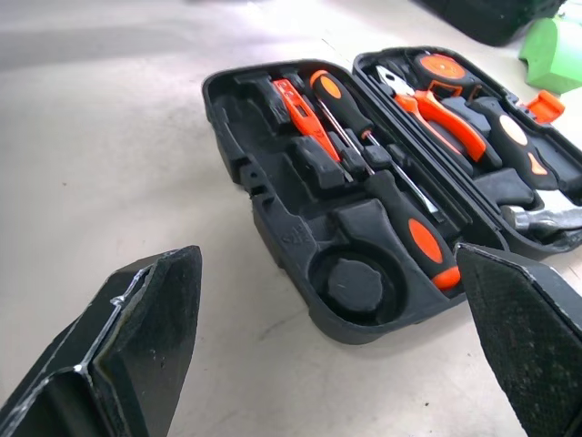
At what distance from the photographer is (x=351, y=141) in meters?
0.28

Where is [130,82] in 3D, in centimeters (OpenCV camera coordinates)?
(-13.9, -12.2, 31.5)

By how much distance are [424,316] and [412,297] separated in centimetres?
1.3

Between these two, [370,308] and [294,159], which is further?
[294,159]

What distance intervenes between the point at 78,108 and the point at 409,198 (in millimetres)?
270

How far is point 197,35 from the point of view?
1.229 feet

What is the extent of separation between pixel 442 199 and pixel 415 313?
0.312ft

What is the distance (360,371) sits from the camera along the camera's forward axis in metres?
0.19

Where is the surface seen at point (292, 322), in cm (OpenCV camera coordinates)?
(0.3, 5.9, 20.4)

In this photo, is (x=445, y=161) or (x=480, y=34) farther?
(x=480, y=34)

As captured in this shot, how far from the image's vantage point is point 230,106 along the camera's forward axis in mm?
294

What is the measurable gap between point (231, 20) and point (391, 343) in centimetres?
37.6

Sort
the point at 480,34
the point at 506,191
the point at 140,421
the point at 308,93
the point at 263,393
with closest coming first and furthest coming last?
the point at 140,421, the point at 263,393, the point at 506,191, the point at 308,93, the point at 480,34

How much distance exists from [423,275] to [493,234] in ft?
0.21

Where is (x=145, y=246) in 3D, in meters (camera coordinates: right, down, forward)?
(-0.088, 0.017, 0.223)

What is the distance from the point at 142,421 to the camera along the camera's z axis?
63mm

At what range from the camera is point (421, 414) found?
0.598ft

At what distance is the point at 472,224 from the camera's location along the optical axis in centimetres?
23.8

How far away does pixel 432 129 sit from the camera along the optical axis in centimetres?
29.2

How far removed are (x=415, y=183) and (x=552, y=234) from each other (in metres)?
0.10

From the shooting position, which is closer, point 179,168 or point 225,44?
point 179,168

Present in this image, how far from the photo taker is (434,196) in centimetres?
25.5

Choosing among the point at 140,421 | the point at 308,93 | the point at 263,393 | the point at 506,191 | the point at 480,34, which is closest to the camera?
the point at 140,421
